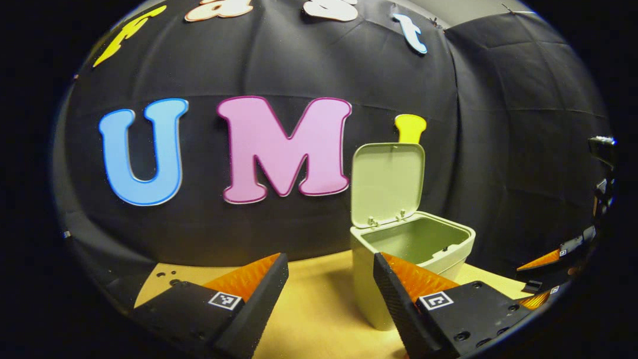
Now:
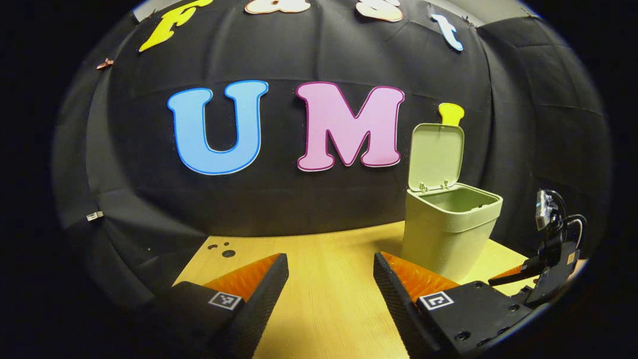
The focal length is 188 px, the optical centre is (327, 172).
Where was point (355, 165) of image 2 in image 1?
[293, 195]
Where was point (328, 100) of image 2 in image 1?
[255, 118]
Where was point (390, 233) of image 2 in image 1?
[345, 264]
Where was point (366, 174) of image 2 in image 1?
[309, 202]
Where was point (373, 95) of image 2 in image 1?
[311, 109]
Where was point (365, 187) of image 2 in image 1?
[310, 218]
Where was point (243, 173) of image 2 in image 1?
[170, 204]
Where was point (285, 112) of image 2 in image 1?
[208, 135]
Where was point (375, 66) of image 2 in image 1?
[317, 74]
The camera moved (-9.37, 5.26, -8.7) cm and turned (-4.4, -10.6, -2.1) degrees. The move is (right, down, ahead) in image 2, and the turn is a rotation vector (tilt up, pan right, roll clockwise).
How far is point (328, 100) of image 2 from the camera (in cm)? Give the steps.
Same point in image 1: (255, 118)
Lens distortion: too large to triangulate
Estimated depth: about 52.2 cm
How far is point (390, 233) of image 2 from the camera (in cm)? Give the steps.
Same point in image 1: (345, 264)
Lens distortion: too large to triangulate
Estimated depth: about 70.6 cm
